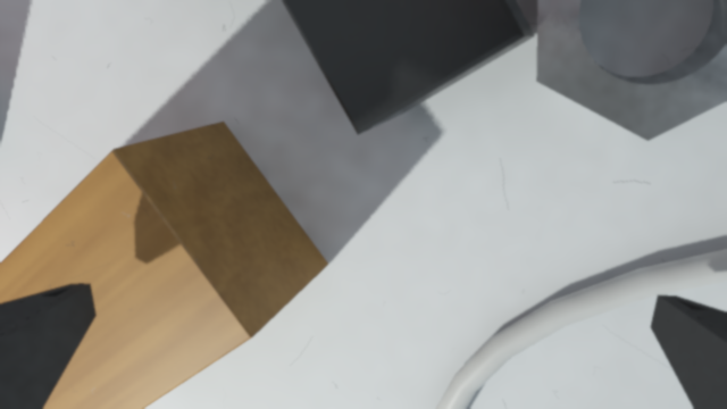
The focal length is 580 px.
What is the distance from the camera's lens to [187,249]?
0.116 metres

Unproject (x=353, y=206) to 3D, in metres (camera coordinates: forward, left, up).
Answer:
(0.148, 0.002, 0.000)

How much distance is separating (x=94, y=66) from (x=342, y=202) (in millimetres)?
80

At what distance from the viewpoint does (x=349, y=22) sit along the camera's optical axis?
102 mm

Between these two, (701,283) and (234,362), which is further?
(234,362)

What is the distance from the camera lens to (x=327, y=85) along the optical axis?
0.465ft

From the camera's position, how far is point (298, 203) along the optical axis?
6.02 inches

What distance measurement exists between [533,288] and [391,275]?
3.5cm

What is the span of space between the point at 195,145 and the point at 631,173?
0.321ft

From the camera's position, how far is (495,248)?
139 millimetres

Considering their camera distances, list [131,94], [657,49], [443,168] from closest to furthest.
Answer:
[657,49] < [443,168] < [131,94]

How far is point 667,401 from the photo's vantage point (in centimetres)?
13.6

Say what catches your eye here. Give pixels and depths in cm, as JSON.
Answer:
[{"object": "nut", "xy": [625, 98], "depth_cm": 10.3}, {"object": "block", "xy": [402, 48], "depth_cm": 10.0}]

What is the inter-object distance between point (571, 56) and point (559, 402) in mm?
86

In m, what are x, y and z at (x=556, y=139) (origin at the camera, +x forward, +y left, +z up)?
(0.128, -0.042, 0.014)

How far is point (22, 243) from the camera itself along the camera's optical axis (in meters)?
0.130

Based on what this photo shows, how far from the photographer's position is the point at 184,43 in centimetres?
15.1

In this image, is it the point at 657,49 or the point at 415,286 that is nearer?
the point at 657,49
